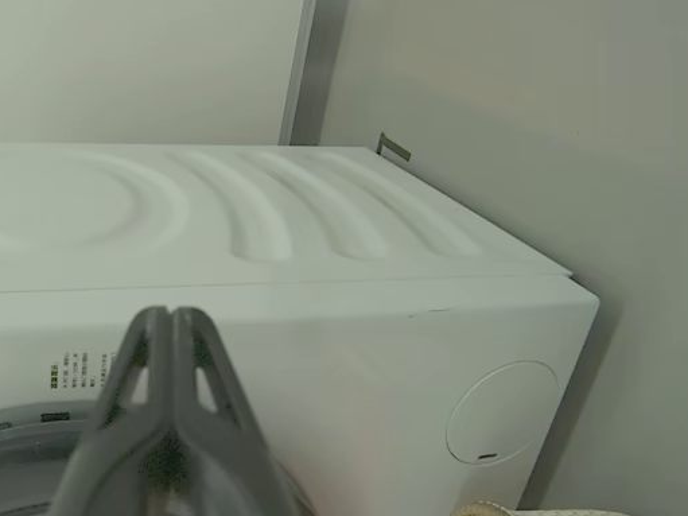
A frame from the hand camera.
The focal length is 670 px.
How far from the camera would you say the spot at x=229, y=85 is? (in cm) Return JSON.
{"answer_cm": 81.7}

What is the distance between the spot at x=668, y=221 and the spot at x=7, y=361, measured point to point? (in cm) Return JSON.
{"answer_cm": 41.4}

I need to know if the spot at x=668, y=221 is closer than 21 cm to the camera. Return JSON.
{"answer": false}

